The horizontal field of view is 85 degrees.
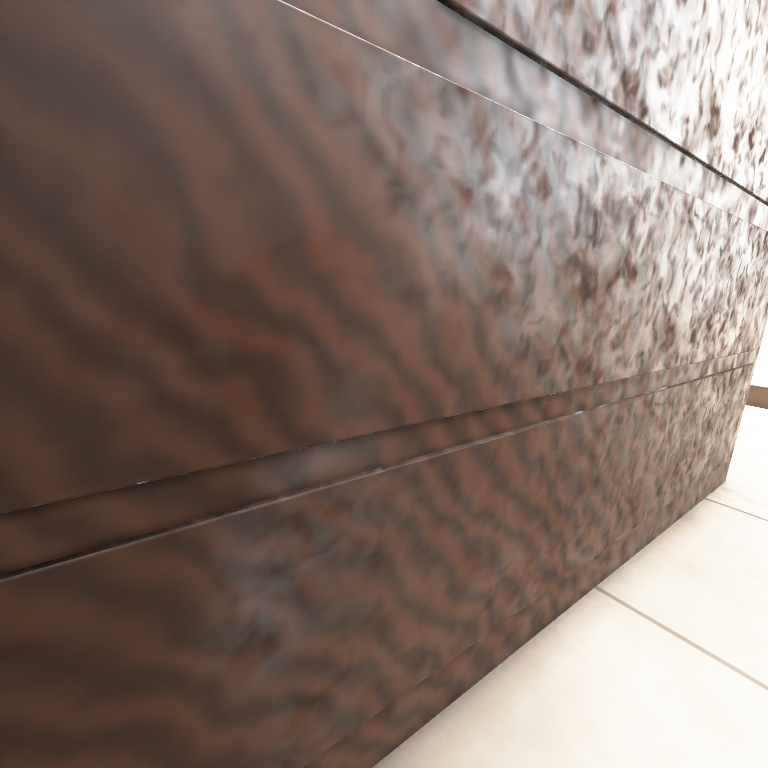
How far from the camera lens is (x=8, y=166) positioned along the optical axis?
6.08 inches

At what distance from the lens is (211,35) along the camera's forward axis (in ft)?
0.603

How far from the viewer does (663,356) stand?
23.16 inches

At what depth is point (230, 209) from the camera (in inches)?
8.02

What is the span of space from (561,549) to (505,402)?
0.259 meters

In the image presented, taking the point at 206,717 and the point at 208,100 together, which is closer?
the point at 208,100

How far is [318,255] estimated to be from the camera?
0.237 metres

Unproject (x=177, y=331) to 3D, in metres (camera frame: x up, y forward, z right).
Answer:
(0.025, 0.201, -0.099)

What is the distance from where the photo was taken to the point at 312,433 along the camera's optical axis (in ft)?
0.853

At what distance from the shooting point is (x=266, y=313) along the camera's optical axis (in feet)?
0.741

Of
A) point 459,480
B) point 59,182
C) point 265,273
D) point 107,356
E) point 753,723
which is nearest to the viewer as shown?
point 59,182

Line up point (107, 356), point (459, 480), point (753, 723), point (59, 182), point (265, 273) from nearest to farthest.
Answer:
1. point (59, 182)
2. point (107, 356)
3. point (265, 273)
4. point (459, 480)
5. point (753, 723)

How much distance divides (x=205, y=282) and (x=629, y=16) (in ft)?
1.444

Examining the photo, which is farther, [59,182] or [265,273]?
[265,273]

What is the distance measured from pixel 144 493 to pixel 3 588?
0.062 m

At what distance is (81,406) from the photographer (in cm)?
18.4

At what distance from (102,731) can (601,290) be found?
520mm

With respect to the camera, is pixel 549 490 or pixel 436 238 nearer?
pixel 436 238

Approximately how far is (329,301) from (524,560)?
37.9 cm

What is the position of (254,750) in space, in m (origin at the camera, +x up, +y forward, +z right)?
(-0.251, 0.286, -0.089)

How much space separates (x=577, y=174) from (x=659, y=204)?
0.183m

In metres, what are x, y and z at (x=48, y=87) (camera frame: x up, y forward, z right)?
(0.111, 0.156, -0.125)

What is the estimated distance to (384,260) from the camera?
265mm
